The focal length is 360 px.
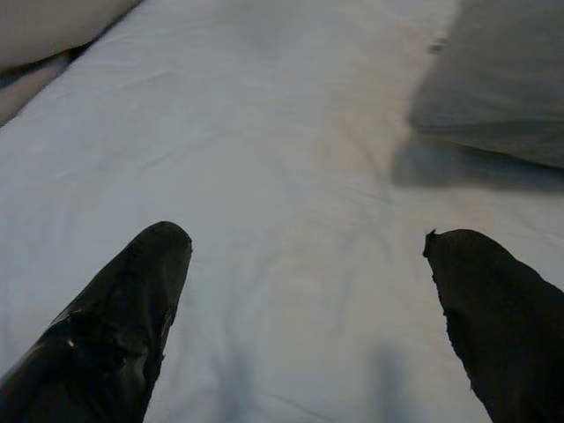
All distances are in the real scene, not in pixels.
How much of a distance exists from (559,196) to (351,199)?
0.148 m

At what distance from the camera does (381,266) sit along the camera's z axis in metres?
0.235

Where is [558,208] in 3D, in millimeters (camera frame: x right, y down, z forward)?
(194, -1, 249)

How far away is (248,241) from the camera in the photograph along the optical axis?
0.251 metres

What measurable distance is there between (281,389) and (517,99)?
0.209 metres

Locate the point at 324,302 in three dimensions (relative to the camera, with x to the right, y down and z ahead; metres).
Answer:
(0.027, 0.059, 0.225)

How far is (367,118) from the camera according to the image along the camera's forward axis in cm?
31.5

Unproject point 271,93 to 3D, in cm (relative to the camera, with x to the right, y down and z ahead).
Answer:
(-1.0, -11.1, 34.0)

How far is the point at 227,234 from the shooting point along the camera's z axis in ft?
0.835

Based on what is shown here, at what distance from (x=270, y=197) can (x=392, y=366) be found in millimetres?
140

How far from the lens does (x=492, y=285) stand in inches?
2.91

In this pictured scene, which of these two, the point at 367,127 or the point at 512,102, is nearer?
the point at 512,102

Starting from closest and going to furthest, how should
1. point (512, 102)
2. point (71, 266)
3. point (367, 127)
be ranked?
point (512, 102), point (71, 266), point (367, 127)

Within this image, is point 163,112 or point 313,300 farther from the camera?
point 163,112

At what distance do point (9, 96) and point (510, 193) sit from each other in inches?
17.96

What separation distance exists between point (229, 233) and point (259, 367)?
0.091 metres

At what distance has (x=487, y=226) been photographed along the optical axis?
0.248 meters

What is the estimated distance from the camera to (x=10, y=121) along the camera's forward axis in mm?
332

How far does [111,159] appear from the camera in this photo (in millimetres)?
299

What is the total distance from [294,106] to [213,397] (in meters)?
0.245

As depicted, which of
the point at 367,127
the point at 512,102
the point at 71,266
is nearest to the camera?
the point at 512,102

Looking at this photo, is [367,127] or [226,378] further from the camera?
[367,127]

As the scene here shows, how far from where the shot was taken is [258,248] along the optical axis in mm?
247
